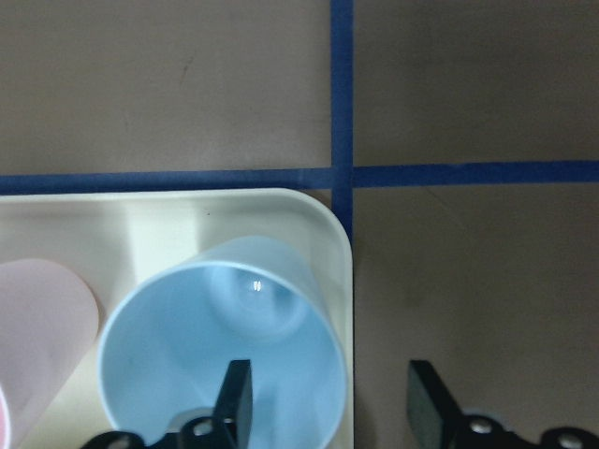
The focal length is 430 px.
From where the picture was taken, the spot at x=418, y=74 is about 0.192 m away.
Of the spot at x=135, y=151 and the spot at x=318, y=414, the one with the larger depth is the spot at x=135, y=151.
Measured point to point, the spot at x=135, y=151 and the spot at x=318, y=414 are 0.141 m apart.
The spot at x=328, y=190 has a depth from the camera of 0.204 m.
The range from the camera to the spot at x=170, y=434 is 0.115 m.
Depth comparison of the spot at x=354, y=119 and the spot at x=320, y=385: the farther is the spot at x=354, y=119.
